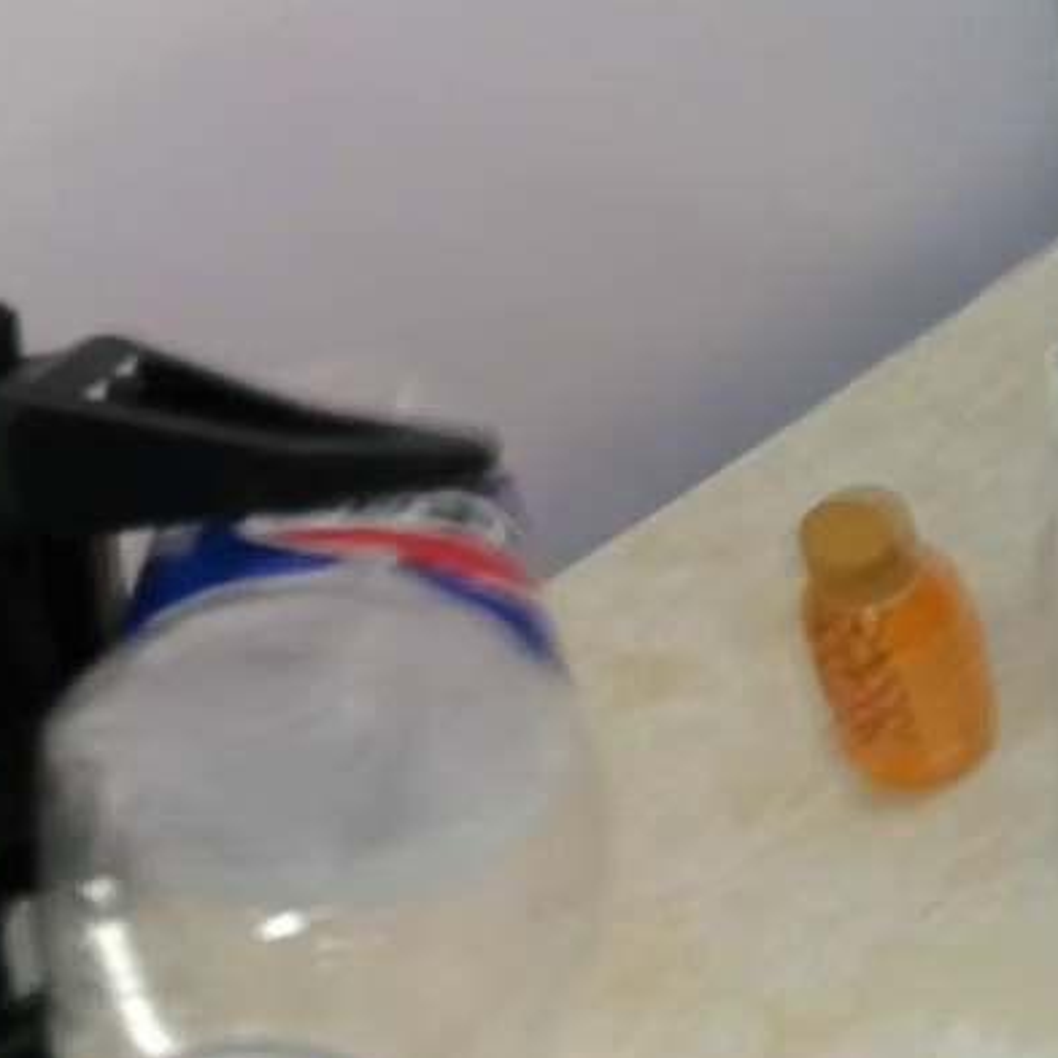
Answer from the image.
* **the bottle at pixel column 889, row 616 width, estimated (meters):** 0.059
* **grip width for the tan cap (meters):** 0.039
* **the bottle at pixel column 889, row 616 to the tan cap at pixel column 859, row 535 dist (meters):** 0.030
